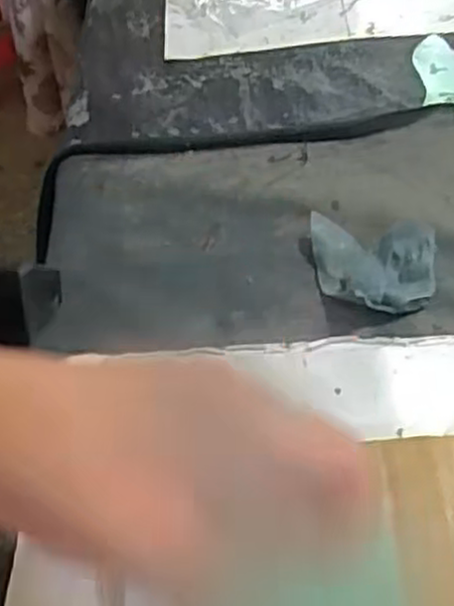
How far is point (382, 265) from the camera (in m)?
0.375
